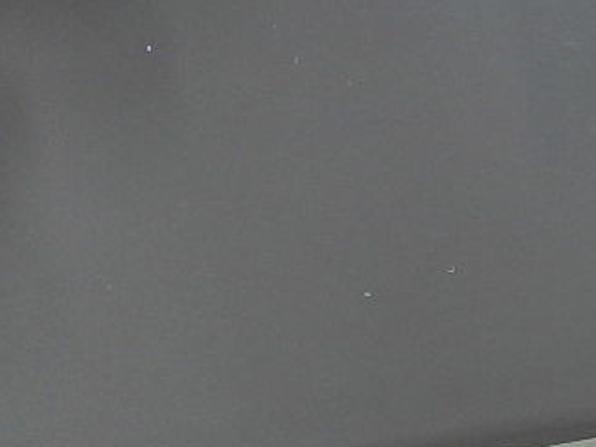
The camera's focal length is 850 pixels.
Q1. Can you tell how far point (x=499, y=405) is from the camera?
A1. 0.345 meters

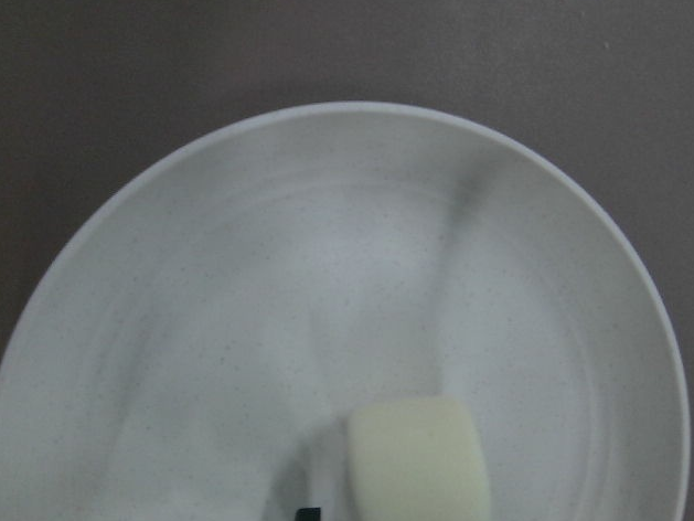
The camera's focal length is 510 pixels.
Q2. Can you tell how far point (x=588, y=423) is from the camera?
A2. 0.172 meters

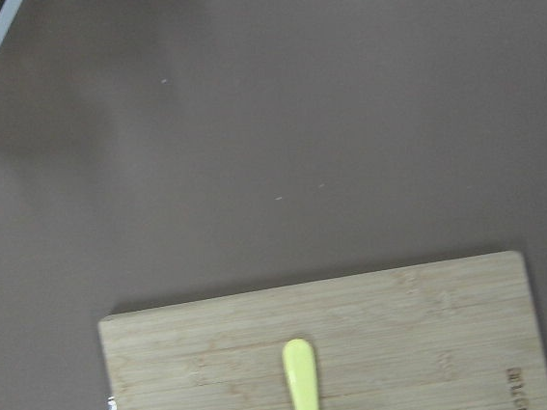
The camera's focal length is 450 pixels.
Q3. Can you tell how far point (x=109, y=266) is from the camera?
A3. 0.373 meters

